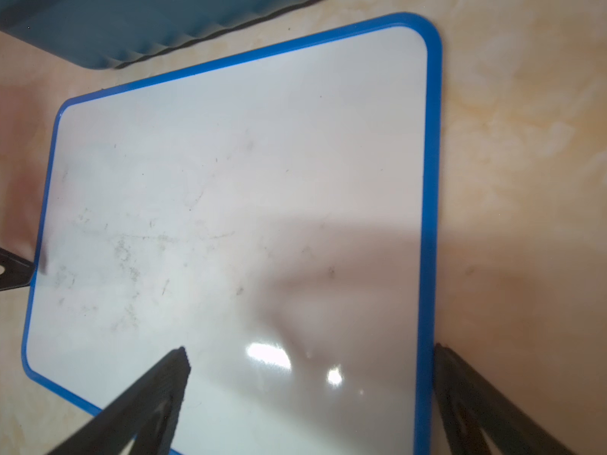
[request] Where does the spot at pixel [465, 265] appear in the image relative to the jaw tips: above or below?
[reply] above
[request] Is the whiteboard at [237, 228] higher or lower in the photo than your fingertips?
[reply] higher
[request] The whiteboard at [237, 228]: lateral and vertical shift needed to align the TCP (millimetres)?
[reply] left: 38 millimetres; up: 22 millimetres
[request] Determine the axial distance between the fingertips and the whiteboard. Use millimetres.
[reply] 63 millimetres
